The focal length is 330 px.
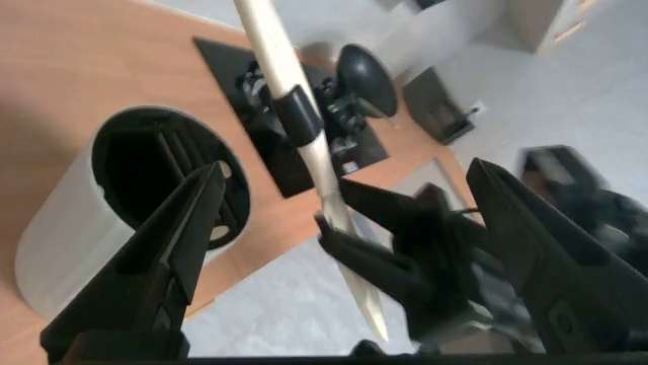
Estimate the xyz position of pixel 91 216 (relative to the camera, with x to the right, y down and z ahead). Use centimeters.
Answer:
(-16.2, 2.1, 22.8)

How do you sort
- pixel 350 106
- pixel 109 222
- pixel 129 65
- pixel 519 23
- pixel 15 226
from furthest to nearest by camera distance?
pixel 519 23 > pixel 350 106 > pixel 129 65 > pixel 15 226 > pixel 109 222

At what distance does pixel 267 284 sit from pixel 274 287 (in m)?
0.059

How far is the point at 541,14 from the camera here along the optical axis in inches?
46.93

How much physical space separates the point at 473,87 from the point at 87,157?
1.819 meters

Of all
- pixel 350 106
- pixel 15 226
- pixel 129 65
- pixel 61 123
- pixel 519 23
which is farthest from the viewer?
pixel 519 23

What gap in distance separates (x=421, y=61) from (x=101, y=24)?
4.631 ft

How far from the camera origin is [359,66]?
1088 millimetres

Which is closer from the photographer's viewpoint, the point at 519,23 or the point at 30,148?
the point at 30,148

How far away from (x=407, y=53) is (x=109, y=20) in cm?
118.6

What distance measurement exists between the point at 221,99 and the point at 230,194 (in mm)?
451

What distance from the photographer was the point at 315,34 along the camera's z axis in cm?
97.7

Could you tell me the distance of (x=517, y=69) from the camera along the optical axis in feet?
5.258

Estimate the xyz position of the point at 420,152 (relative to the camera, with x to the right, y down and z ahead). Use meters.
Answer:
(0.427, -0.149, 1.461)

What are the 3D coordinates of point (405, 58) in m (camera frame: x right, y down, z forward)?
(0.371, -0.582, 1.500)

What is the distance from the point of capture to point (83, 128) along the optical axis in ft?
1.455

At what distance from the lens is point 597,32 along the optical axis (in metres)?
1.445

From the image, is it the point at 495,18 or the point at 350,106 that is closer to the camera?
the point at 350,106

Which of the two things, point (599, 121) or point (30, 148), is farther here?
point (599, 121)

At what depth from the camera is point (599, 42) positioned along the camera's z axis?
144.8 cm

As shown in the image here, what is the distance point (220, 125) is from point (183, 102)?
78 mm

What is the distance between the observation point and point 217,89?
27.72 inches

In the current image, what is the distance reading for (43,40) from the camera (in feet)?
1.502
